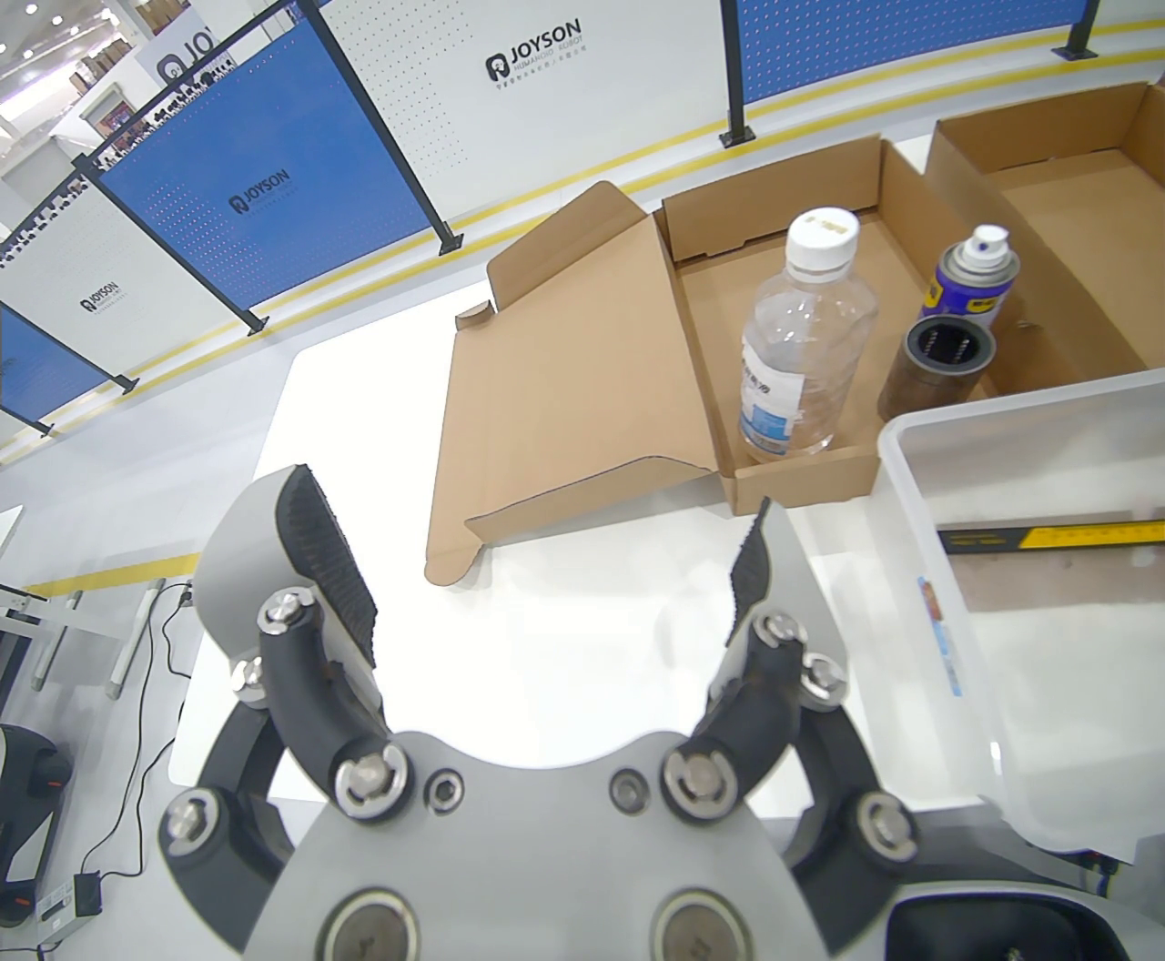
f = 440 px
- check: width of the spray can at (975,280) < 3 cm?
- No
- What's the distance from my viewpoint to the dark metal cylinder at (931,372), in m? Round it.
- About 0.26 m.
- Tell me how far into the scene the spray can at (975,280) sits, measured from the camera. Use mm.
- Roughly 251 mm.
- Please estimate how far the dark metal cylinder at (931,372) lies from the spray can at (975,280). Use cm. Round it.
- Looks like 6 cm.
